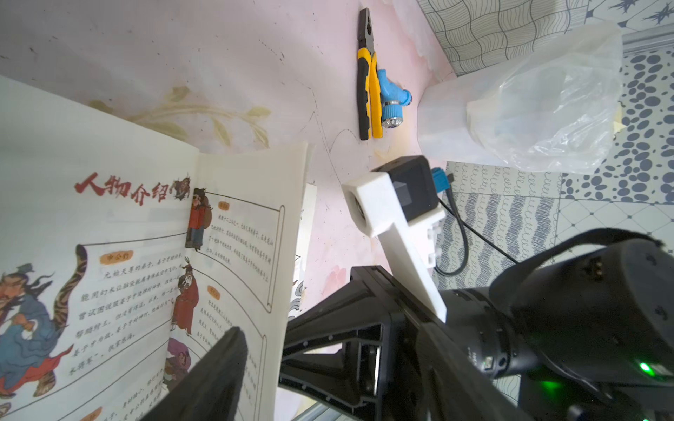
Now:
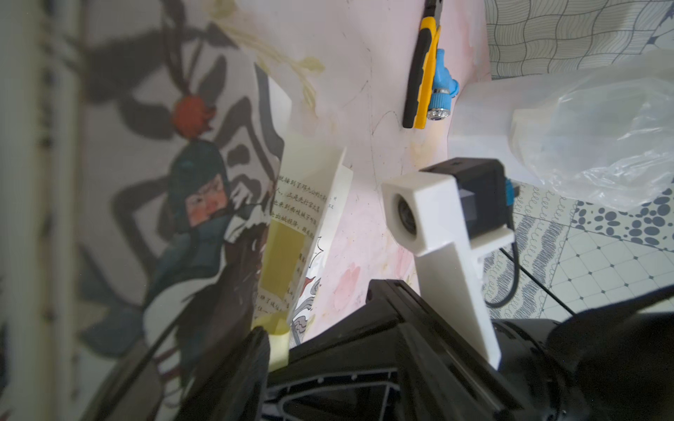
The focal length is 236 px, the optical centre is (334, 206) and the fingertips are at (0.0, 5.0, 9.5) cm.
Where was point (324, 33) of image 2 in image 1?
[265, 87]
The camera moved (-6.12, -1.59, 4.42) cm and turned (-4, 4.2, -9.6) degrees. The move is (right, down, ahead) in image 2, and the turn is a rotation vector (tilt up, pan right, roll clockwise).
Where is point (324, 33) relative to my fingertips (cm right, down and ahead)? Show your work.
Same point in image 1: (265, 87)
Lens distortion: small
Without the rotation = (265, 87) rotated by (4, -4.2, 9.6) degrees = (266, 50)
Shift in x = 266 - 324 = -58 px
Pixels from centre = 266 - 334 = -68 px
Depth = (focal length * move right - pixels from centre * move ahead) / shift = (236 * (-6.12) - (-68) * 4.42) / (-58) = (-1444.32 - (-300.56)) / (-58) = -1143.76 / (-58) = 19.7 cm
Right of the camera ~ -0.8 cm
Down from the camera ~ -13.6 cm
From the fingertips = (right, down, depth) - fingertips = (-0.8, -13.6, 19.7) - (0.0, 5.0, 9.5) = (-0.8, -18.6, 10.2) cm
Between the fingers? no
